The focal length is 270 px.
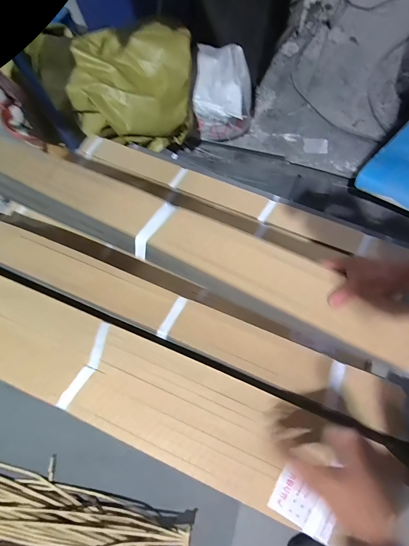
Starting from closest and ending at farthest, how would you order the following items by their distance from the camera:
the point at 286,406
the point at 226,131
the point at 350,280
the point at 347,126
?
the point at 350,280, the point at 286,406, the point at 226,131, the point at 347,126

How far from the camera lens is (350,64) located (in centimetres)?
122.4

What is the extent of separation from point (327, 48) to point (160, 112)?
96.6cm

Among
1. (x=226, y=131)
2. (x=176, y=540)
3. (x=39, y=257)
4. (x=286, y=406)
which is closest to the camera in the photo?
(x=286, y=406)

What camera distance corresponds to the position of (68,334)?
1.741ft

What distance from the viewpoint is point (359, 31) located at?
126.5cm

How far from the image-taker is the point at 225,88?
945 mm

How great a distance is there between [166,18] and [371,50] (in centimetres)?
95.2

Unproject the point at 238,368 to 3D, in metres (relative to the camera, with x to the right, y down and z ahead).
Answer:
(0.065, 0.179, 0.502)

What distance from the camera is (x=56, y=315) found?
539 millimetres

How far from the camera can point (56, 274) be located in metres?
0.574

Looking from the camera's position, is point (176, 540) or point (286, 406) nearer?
point (286, 406)

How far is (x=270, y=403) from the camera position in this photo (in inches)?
18.62

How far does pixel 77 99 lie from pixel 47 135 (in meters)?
0.264

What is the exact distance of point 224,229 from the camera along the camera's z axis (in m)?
0.430

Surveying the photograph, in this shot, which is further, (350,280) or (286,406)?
(286,406)

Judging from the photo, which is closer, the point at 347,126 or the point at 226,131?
the point at 226,131

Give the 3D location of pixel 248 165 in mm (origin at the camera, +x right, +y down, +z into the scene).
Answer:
(194, -471, 1160)

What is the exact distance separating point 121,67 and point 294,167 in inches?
28.56

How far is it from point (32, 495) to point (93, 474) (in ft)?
0.607

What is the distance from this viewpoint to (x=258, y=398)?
1.566 feet

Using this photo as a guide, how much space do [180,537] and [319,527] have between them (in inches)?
21.13

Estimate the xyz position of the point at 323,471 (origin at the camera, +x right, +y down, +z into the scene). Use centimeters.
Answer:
(14.8, 24.6, 32.9)
